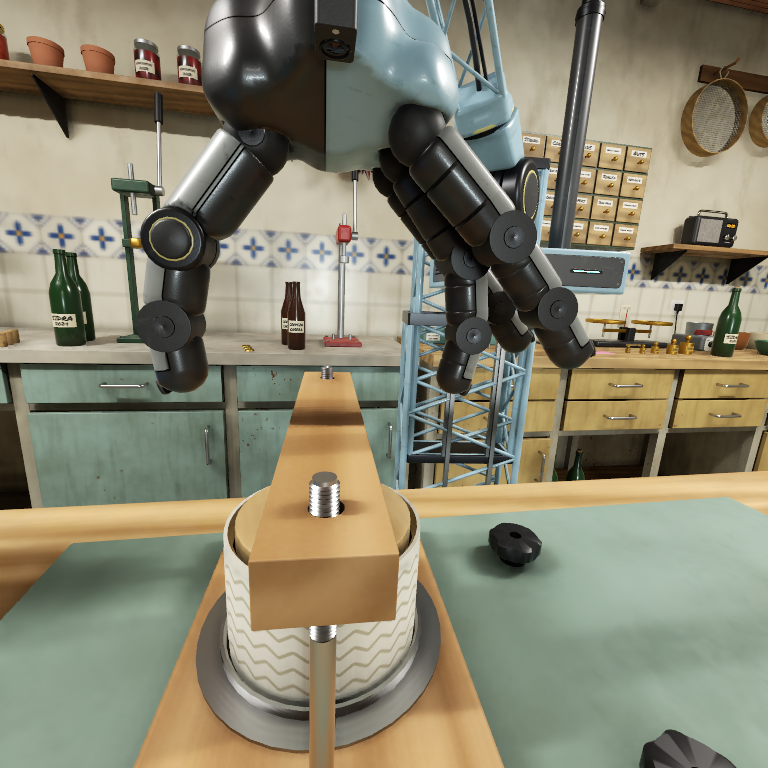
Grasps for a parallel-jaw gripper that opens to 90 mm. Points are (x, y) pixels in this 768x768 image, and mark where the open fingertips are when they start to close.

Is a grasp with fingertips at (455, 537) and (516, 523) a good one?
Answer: No

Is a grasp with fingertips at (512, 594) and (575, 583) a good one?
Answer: No

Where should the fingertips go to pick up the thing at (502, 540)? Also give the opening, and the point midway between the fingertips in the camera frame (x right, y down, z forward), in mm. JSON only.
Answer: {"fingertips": [[475, 544], [551, 565]], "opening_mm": 68, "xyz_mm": [120, 160, 367]}

